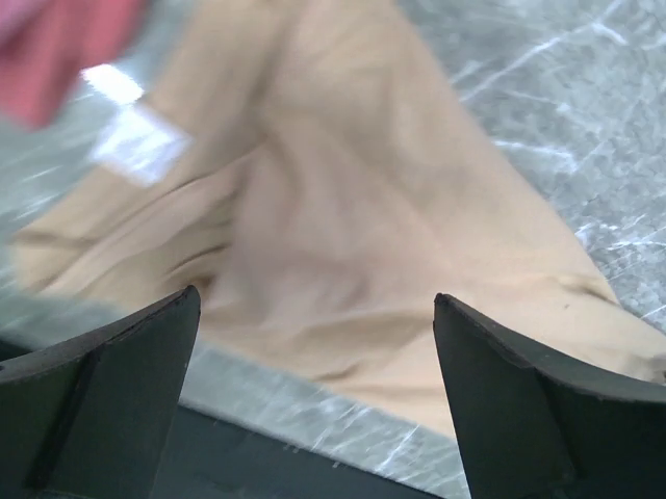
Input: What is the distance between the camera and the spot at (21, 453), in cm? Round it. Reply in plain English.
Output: Roughly 7 centimeters.
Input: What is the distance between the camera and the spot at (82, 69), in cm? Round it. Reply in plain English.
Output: Roughly 17 centimeters.
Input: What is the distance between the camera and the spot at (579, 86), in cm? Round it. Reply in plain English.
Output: Roughly 24 centimeters.
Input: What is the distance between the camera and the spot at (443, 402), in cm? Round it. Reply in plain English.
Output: Roughly 38 centimeters.
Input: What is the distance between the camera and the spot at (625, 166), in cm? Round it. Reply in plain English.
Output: Roughly 28 centimeters.
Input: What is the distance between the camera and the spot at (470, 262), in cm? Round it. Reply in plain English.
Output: Roughly 29 centimeters.
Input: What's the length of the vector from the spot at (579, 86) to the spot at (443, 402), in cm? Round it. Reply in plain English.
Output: Looks like 28 centimeters.
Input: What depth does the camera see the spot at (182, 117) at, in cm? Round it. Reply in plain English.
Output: It's about 20 centimeters away.
